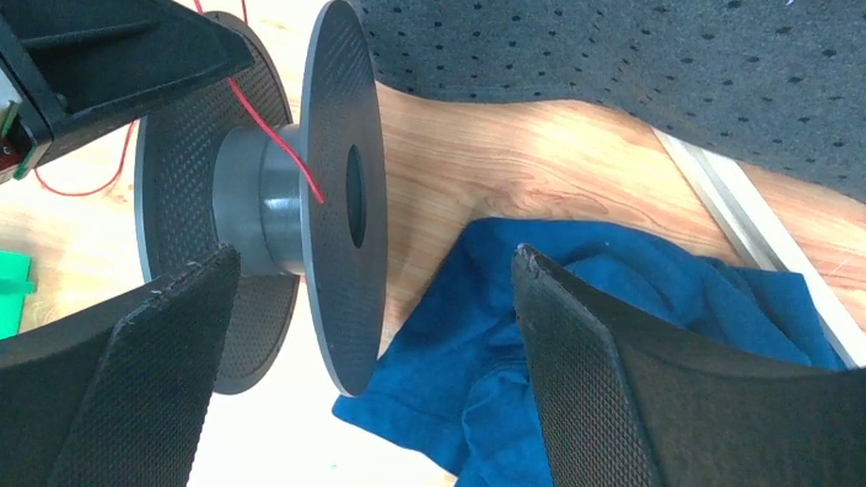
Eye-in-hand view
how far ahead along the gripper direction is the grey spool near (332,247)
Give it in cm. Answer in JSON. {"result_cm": 4.2}
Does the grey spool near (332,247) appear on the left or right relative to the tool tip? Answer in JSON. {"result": "left"}
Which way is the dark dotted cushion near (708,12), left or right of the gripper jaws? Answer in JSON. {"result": "right"}
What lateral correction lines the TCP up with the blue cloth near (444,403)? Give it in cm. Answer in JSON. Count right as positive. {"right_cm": 3.7}
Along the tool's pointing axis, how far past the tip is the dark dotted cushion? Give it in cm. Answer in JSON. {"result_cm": 8.4}
